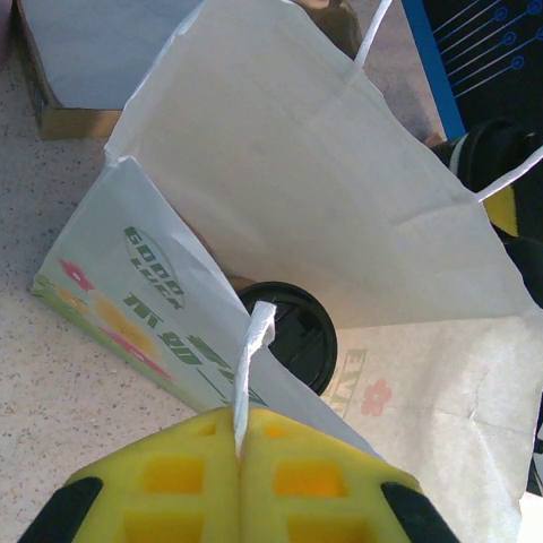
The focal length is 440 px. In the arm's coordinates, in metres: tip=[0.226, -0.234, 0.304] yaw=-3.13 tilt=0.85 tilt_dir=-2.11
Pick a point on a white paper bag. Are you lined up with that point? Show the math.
White paper bag: at (268, 140)
Going straight down, the gripper lands at: (49, 387)
Offset right in the picture ≈ 0.077 m
Offset up in the picture ≈ 0.137 m
Picture right, in the arm's axes = (cos(yaw), sin(yaw)) = (cos(-3.13), sin(-3.13)) = (-1.000, -0.012)
Picture up, in the arm's axes = (-sin(yaw), cos(yaw)) = (0.012, -1.000)
Move = offset right × picture right + offset up × picture up = 0.077 × (-1.000, -0.012) + 0.137 × (0.012, -1.000) = (-0.075, -0.138) m
New position = tip + move = (0.226, -0.234) + (-0.075, -0.138) = (0.151, -0.372) m
Distance to move = √((-0.075)² + (-0.138)²) = 0.157 m
Lined up (within 0.02 m)? 0.157 ≥ 0.02, so no
